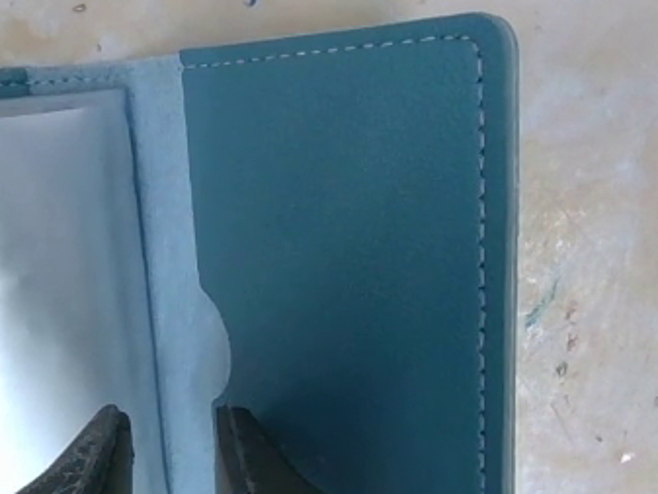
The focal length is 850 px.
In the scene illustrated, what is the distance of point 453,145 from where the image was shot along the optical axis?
11.3cm

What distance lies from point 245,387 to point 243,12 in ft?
0.23

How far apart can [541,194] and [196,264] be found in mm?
67

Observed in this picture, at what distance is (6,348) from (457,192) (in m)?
0.09

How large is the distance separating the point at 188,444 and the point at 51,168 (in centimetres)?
5.8

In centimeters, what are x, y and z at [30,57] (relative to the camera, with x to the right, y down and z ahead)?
(-5.9, -3.8, 16.3)

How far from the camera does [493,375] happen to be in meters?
0.12

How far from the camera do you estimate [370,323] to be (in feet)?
0.41

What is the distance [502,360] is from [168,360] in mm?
68

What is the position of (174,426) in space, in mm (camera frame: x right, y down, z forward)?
(-30, 35, 161)

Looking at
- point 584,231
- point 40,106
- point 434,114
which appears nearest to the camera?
point 434,114

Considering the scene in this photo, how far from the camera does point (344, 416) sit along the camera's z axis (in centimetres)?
13.3

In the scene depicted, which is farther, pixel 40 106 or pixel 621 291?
pixel 621 291

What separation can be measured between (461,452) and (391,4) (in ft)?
0.28

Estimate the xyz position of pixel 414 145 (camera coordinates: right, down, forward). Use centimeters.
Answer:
(1.1, -1.3, 11.6)

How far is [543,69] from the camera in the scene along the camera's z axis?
16.3 cm

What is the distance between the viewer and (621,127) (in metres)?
0.17

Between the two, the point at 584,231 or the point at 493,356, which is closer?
the point at 493,356

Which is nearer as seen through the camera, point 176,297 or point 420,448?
point 420,448

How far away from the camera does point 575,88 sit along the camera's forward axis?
0.16m

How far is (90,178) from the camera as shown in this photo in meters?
0.15

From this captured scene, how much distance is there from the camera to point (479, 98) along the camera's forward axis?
110 mm

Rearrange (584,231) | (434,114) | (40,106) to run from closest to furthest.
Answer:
(434,114) → (40,106) → (584,231)
